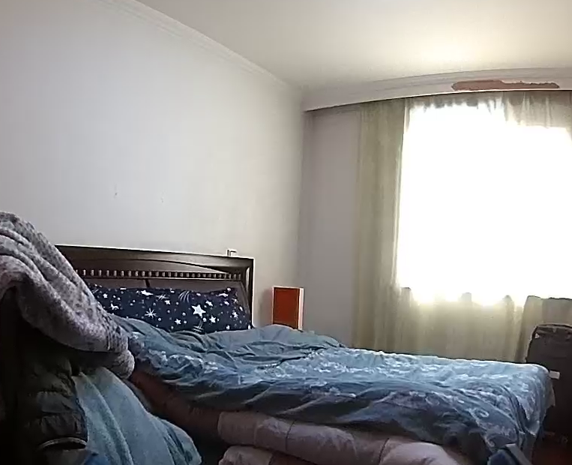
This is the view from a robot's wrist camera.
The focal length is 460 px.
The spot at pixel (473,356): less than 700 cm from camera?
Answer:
Yes.
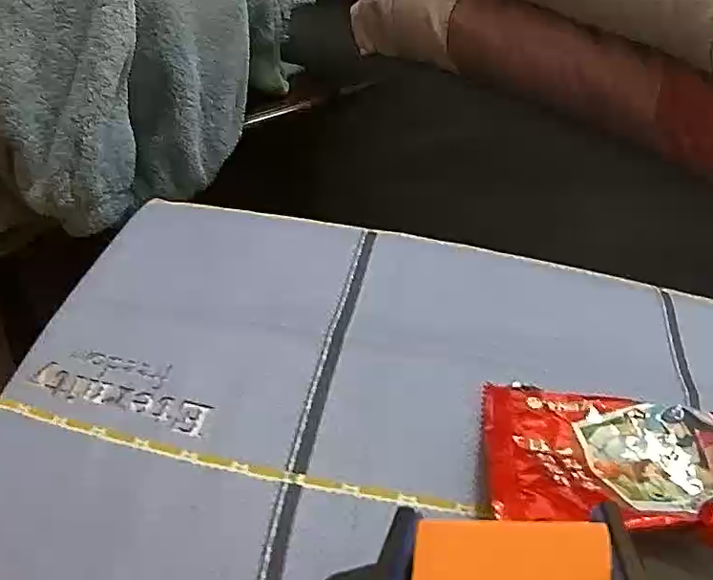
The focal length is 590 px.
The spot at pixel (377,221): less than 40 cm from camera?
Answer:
No.
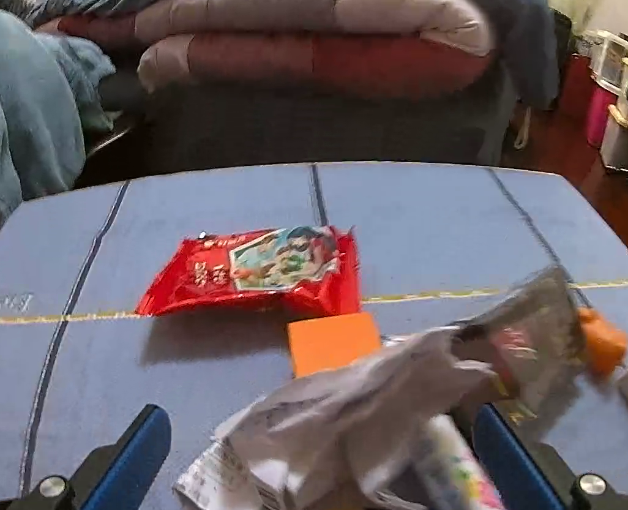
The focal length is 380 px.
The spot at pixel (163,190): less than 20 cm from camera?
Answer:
No.
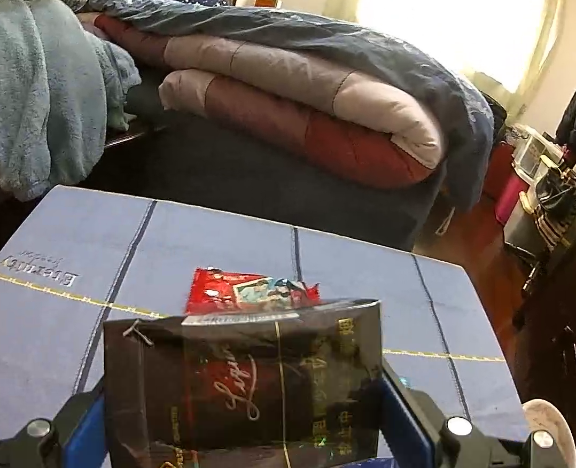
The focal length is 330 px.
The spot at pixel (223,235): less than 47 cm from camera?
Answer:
Yes.
